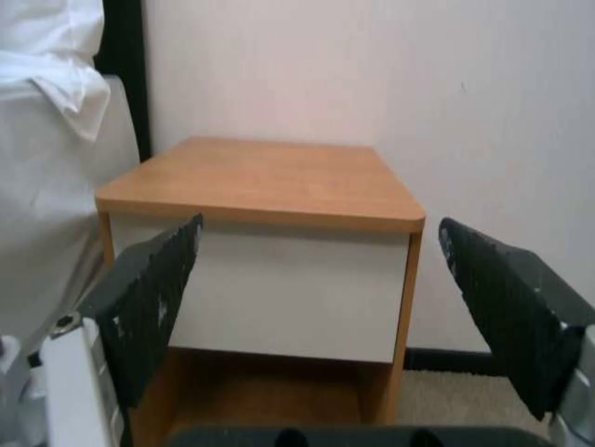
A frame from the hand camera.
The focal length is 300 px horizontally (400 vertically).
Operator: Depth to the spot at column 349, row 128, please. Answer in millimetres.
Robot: around 637 millimetres
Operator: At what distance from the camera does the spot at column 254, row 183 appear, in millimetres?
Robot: around 403 millimetres
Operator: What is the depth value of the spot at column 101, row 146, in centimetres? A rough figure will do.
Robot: around 47 centimetres
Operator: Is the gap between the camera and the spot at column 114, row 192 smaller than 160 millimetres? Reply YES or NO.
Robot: NO
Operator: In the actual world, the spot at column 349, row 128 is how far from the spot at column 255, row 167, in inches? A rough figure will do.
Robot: around 10 inches
